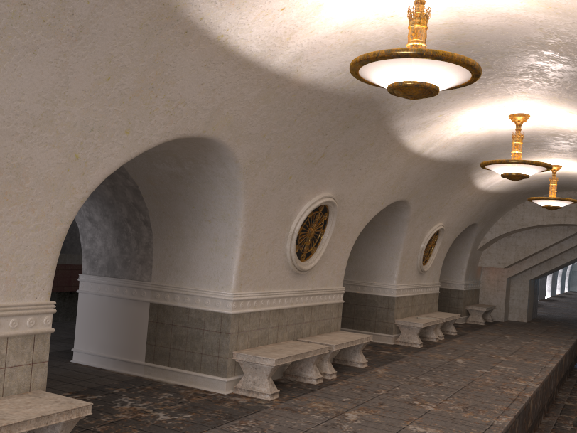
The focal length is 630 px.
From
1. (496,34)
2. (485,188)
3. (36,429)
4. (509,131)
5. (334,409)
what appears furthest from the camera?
(485,188)

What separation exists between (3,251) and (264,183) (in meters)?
3.32

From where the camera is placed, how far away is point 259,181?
7.41 meters

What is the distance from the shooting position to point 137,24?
466 centimetres

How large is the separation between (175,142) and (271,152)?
1.13 metres

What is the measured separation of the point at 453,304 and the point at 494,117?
10.0m

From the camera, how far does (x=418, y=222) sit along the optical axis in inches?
509

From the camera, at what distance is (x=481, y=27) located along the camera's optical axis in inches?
229

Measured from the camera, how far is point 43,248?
5187 millimetres

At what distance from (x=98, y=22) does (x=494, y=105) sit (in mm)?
5872

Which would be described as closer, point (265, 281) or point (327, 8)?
point (327, 8)

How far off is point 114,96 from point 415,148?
18.9ft

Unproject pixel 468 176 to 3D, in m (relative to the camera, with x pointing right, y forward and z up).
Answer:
(3.67, 12.72, 0.81)

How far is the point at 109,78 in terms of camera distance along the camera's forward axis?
490cm

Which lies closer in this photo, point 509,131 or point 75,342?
point 75,342

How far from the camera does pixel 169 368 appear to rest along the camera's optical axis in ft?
26.4

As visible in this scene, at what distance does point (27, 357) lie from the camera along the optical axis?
514cm

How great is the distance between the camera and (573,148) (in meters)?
11.0

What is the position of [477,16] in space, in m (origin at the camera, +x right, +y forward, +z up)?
(1.68, 5.57, 1.77)

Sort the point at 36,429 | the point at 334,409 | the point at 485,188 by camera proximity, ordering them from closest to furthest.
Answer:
the point at 36,429
the point at 334,409
the point at 485,188

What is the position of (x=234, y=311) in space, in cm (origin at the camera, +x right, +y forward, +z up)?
(-65, 771, -116)

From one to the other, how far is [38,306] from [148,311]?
10.3 feet

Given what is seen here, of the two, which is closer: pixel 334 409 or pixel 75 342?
pixel 334 409
